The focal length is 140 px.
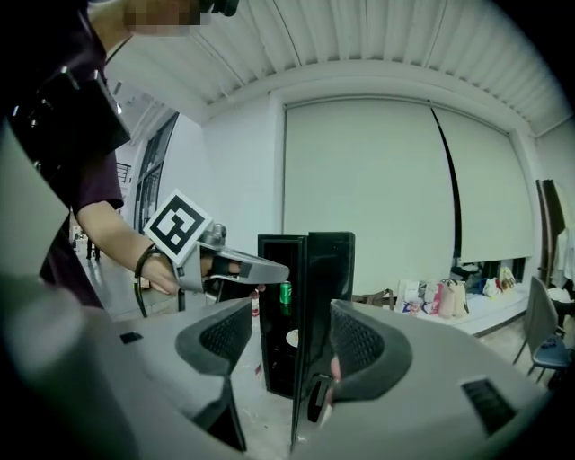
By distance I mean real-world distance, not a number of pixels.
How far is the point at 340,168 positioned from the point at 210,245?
4.128ft

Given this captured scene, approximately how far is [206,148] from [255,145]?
827mm

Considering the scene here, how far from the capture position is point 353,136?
1078 millimetres

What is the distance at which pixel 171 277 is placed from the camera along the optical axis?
13.7cm

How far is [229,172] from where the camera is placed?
128.8cm

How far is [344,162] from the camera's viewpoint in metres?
1.107

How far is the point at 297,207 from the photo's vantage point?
1.222 meters

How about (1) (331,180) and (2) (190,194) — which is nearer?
(1) (331,180)

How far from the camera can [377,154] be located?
3.338ft

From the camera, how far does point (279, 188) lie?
121.2cm

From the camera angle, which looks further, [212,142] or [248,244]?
[212,142]

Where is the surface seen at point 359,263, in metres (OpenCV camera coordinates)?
(0.592, 0.271, 1.067)

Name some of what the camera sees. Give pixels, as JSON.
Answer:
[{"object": "plate", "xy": [292, 339]}]

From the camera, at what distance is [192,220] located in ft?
0.433

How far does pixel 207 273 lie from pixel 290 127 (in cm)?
163.6

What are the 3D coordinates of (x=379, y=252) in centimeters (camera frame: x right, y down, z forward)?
(75.8, 17.9, 102.4)

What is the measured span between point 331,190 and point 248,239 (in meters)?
0.864
